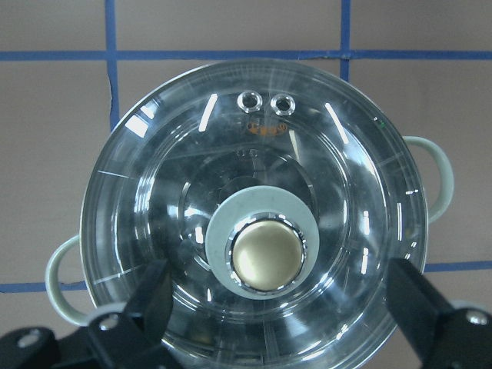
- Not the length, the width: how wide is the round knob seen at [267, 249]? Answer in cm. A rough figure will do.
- about 4 cm
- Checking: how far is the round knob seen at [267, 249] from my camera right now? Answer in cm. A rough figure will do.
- about 19 cm
